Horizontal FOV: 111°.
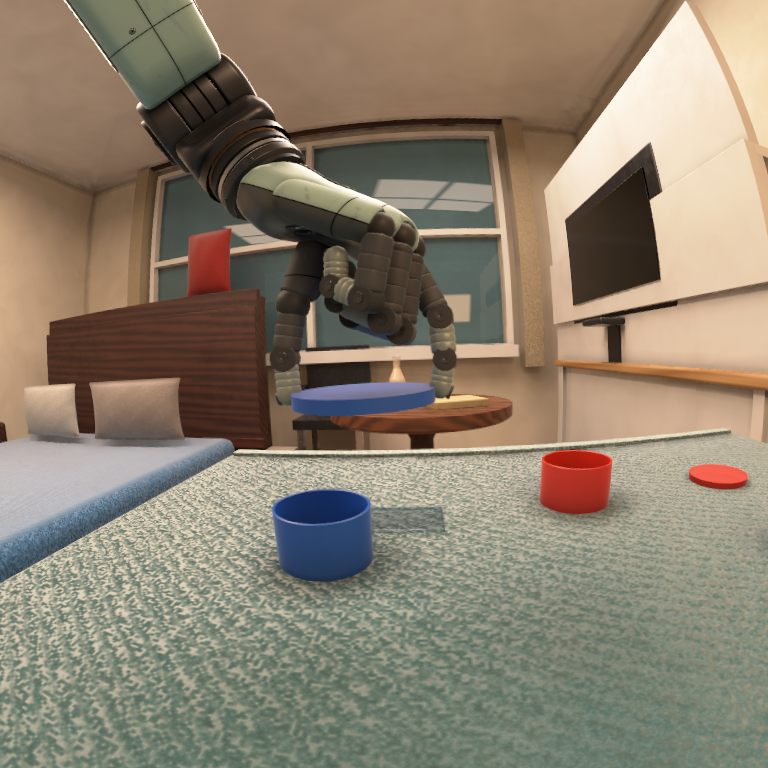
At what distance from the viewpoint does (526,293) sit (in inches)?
97.95

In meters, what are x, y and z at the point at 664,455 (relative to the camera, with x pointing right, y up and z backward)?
(0.441, -0.112, -0.510)

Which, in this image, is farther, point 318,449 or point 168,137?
point 318,449

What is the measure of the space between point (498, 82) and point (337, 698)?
9.437ft

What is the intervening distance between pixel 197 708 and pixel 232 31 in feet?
8.073

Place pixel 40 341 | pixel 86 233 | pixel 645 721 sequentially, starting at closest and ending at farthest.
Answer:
pixel 645 721 → pixel 40 341 → pixel 86 233

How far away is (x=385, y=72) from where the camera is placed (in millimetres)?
1914

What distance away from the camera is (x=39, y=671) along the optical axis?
122 mm

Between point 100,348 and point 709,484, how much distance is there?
285.8 cm

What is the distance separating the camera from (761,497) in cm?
29.2

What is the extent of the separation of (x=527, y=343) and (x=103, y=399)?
2.536m

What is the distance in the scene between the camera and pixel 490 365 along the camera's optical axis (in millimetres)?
2694

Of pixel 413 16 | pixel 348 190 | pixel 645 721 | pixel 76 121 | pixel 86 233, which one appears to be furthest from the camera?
pixel 86 233

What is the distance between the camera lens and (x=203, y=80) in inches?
7.48

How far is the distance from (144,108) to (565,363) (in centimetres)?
198.1

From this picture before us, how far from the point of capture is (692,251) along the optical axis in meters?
0.797

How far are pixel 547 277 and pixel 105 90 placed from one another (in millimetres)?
3258

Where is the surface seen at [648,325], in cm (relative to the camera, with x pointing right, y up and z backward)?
(88.0, 19.5, -111.0)

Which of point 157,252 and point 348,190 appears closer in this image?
point 348,190

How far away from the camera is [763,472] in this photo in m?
0.356

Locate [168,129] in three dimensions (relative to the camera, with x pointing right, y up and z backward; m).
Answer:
(-0.141, 0.166, -0.195)

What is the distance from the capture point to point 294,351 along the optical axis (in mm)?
239
